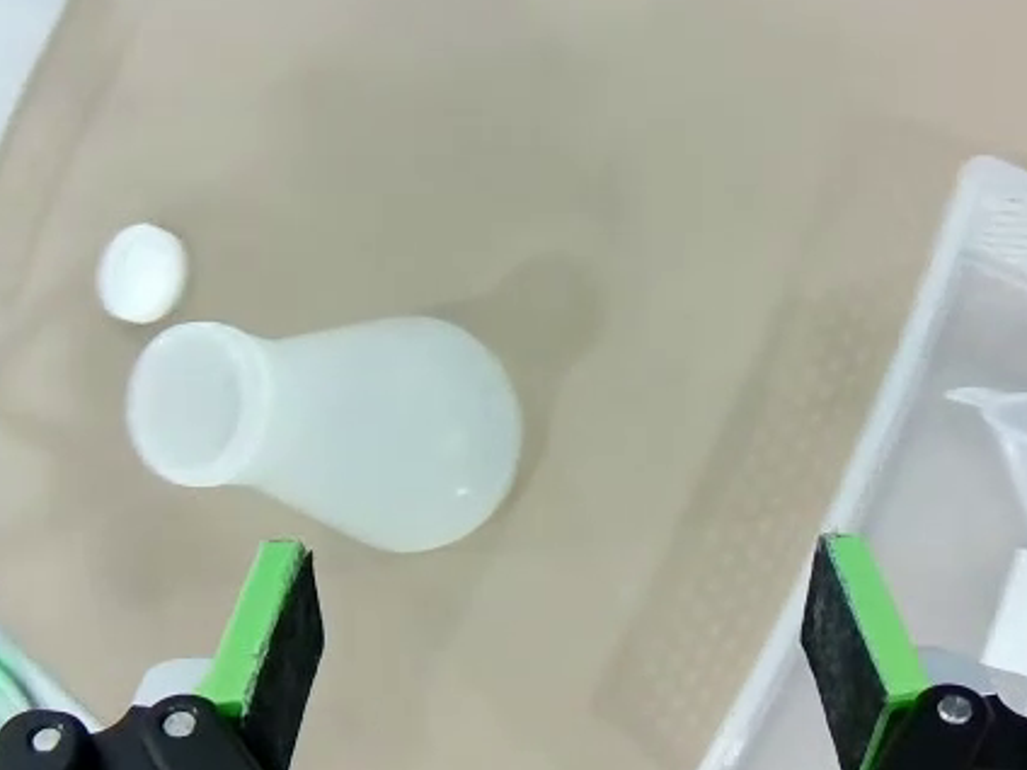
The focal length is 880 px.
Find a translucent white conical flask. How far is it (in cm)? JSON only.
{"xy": [350, 429], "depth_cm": 27.3}
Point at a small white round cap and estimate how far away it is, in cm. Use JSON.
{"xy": [144, 269], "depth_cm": 44.8}
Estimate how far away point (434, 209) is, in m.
0.413
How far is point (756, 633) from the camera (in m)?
0.340
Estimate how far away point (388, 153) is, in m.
0.425
